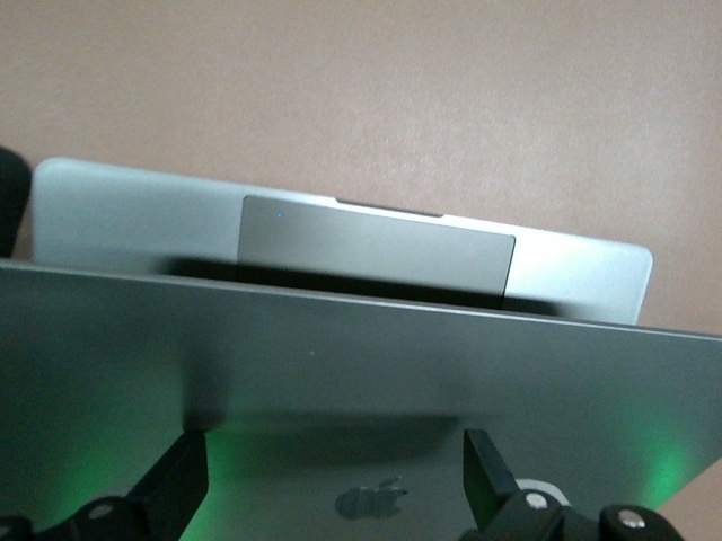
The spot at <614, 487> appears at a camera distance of 7.6 inches.
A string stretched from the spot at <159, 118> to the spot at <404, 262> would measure 5.1 inches.
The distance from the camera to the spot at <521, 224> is 9.1 inches.
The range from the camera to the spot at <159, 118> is 7.6 inches.
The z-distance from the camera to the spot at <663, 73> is 9.0 inches.
